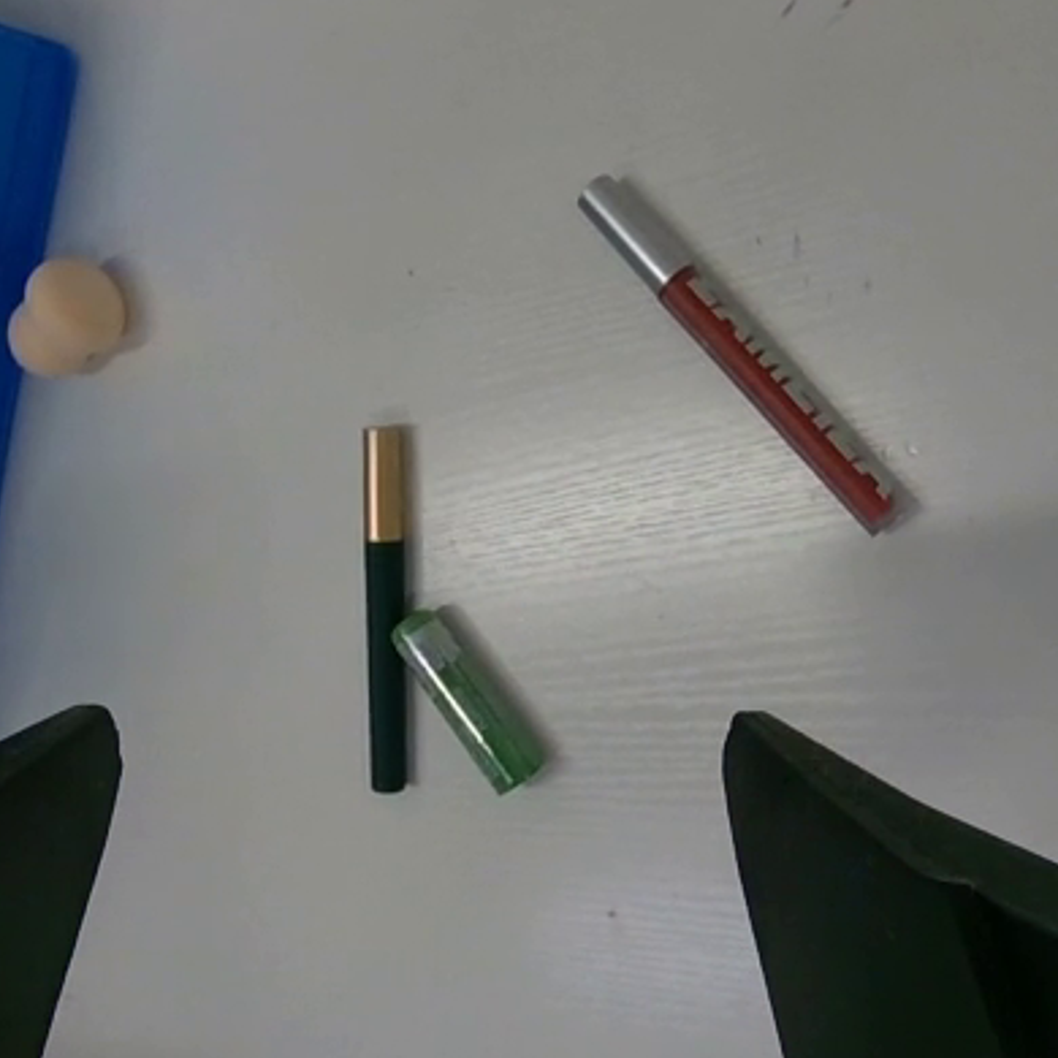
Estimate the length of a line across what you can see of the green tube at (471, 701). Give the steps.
Actual size ≈ 6.7 cm
Endpoints: (410, 617), (528, 780)
Size in pixels = sqrt((528 - 410)^2 + (780 - 617)^2) = 201 px
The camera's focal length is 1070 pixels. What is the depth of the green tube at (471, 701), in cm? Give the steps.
Distance = focal length * actual size / size in pixels = 1070 * 6.7 / 201 = 35.7 cm
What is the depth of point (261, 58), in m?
0.38
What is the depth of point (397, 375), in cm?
37.1
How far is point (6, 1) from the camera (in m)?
0.45
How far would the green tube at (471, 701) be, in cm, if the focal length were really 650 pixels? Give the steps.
Distance = focal length * actual size / size in pixels = 650 * 6.7 / 201 = 21.7 cm
